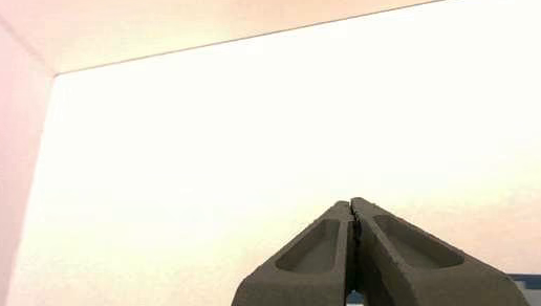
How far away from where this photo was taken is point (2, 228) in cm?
50.1

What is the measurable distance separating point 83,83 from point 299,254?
574 millimetres

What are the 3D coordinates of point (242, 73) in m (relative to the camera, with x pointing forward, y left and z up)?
(0.551, 0.032, 0.096)

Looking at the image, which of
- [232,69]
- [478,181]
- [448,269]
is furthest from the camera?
[232,69]

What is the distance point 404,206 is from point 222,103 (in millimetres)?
240

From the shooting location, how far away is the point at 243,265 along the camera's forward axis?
0.44m

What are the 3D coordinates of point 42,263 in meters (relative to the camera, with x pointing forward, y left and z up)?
(0.496, 0.232, -0.114)

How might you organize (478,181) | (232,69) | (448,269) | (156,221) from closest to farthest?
(448,269) → (478,181) → (156,221) → (232,69)

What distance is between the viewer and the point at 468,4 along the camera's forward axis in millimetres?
520

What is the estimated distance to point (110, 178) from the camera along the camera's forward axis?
525mm

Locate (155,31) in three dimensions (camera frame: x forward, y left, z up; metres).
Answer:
(0.564, 0.137, 0.147)

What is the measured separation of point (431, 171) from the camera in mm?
437

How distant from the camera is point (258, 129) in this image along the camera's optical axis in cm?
50.8

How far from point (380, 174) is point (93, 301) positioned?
0.30 metres

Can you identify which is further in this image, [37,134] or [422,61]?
[37,134]

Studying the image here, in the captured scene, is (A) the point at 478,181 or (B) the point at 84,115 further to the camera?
(B) the point at 84,115

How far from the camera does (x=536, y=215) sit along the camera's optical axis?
1.289 feet

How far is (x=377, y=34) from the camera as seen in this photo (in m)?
0.53

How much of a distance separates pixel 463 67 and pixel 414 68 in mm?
54

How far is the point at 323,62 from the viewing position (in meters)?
0.53

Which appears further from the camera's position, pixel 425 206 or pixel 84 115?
pixel 84 115

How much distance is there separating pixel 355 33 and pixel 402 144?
163 mm

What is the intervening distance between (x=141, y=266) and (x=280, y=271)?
408mm
